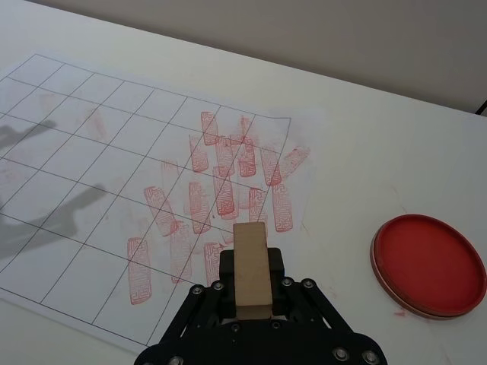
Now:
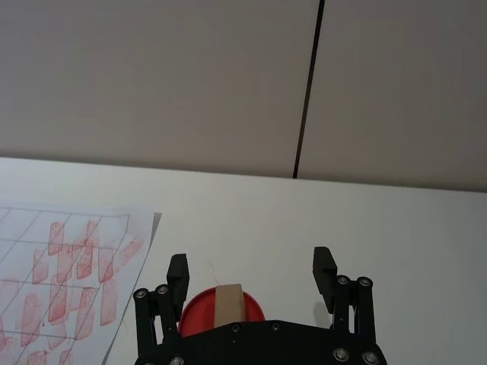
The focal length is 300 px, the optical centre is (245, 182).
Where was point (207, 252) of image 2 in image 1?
[385, 177]
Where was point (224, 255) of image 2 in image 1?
[406, 185]
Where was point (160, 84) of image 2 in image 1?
out of view
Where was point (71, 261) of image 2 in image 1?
[231, 156]
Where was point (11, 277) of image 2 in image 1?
[169, 159]
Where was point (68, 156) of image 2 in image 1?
[203, 45]
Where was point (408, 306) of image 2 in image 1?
out of view
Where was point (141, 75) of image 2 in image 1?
out of view
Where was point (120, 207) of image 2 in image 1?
[277, 109]
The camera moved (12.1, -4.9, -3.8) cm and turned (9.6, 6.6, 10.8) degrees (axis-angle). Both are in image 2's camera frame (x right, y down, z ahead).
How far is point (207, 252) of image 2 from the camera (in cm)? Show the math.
Same point in image 1: (385, 177)
Lens distortion: small
Corrected for the turn = (385, 177) rotated by (-9.6, -6.6, -10.8) degrees = (347, 204)
Parallax in x = 347 − 207 = 140 px
Pixels from centre = 347 − 245 = 102 px
Depth = (focal length × move right − pixels from centre × move ahead) ÷ parallax = (300 × 12.1 − 102 × (-3.8)) ÷ 140 = (3630 − (-387.6)) ÷ 140 = 4017.6 ÷ 140 = 28.7 cm
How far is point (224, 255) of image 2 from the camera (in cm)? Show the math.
Same point in image 1: (406, 185)
Lens distortion: small
Corrected for the turn = (406, 185) rotated by (-9.6, -6.6, -10.8) degrees = (367, 208)
Parallax in x = 367 − 224 = 143 px
Pixels from centre = 367 − 245 = 122 px
Depth = (focal length × move right − pixels from centre × move ahead) ÷ parallax = (300 × 12.1 − 122 × (-3.8)) ÷ 143 = (3630 − (-463.6)) ÷ 143 = 4093.6 ÷ 143 = 28.6 cm
